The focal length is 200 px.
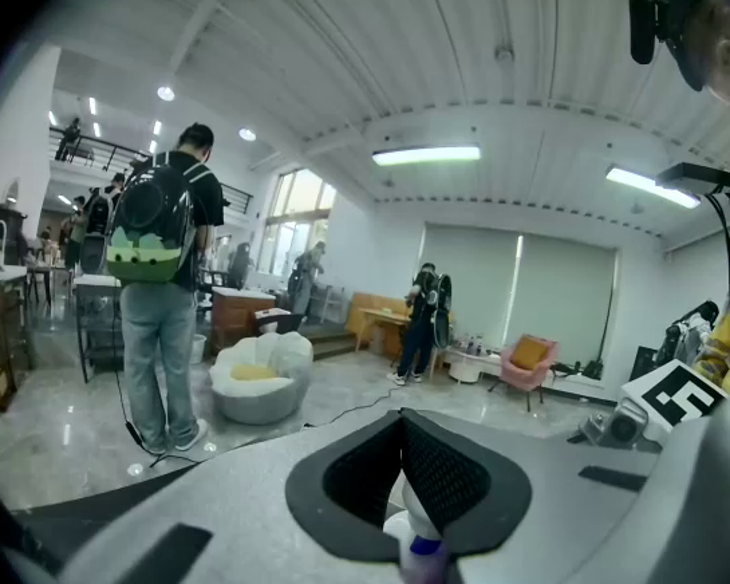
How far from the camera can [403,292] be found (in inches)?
148.77

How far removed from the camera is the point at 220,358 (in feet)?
4.846

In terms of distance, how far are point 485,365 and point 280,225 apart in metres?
6.110

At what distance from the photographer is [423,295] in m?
2.352

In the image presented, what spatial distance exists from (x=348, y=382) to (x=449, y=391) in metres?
1.305

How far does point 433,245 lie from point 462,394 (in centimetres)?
264.5

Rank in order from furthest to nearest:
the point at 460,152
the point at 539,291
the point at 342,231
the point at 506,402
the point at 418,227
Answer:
the point at 342,231 > the point at 418,227 > the point at 539,291 > the point at 506,402 > the point at 460,152

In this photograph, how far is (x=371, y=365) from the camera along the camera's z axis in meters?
2.944

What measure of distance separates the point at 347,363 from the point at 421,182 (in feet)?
10.144

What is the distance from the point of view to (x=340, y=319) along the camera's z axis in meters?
4.337

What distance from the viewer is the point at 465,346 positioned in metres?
2.965

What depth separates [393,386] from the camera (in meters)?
2.312

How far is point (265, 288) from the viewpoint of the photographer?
4.362m

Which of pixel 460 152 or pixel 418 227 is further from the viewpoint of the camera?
pixel 418 227

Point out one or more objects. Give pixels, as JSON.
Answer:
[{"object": "dispenser", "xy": [421, 568]}]

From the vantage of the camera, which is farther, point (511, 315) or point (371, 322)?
point (371, 322)

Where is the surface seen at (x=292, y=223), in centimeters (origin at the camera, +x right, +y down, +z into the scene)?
(-201.9, -191.8, 549.5)

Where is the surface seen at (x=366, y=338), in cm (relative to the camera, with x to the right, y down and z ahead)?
(1.7, 88.5, 381.7)
